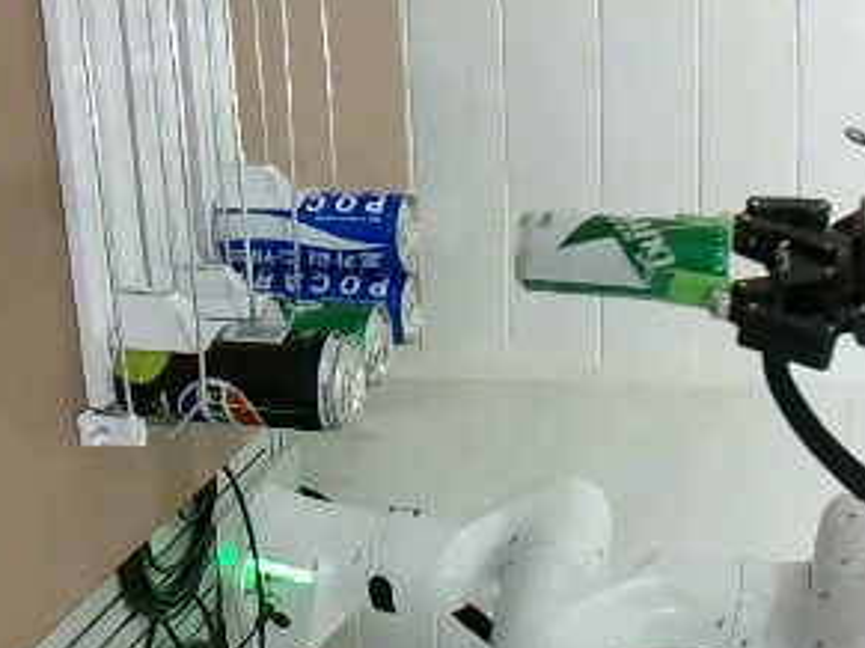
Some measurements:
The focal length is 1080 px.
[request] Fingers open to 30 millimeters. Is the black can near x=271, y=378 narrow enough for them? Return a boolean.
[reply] false
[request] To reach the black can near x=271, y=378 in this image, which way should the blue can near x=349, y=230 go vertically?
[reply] down
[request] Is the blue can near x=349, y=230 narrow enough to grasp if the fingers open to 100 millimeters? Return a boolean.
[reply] true
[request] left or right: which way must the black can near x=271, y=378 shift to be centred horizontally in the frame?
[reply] right
